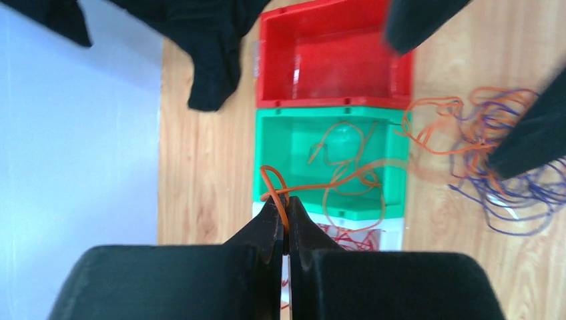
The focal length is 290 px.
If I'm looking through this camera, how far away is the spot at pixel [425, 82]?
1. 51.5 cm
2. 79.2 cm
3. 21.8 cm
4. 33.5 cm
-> 4
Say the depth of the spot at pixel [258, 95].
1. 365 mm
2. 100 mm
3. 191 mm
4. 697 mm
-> 1
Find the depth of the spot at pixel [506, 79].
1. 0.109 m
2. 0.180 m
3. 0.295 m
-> 3
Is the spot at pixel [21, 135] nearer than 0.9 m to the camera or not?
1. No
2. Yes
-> 2
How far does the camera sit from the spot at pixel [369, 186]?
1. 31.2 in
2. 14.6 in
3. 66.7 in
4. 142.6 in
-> 2
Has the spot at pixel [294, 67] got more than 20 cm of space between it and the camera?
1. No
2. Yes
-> 2
